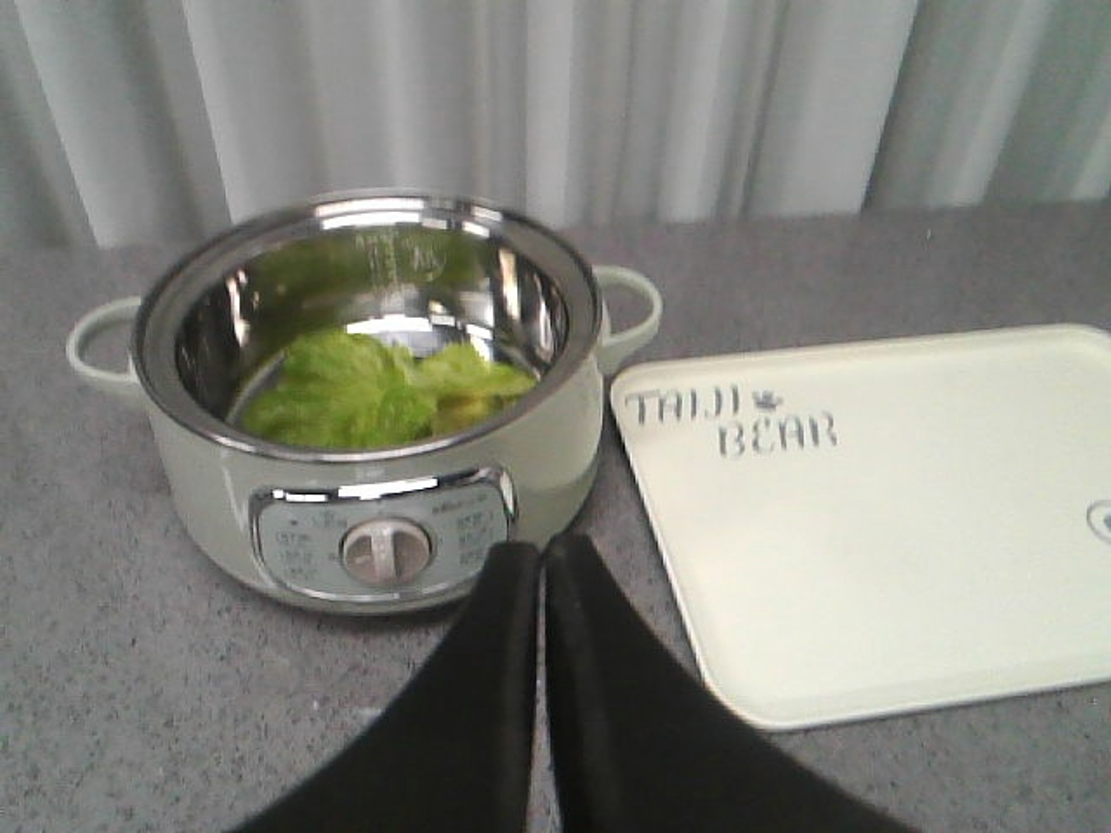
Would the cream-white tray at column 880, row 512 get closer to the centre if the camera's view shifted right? Yes
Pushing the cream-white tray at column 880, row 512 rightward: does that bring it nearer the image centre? No
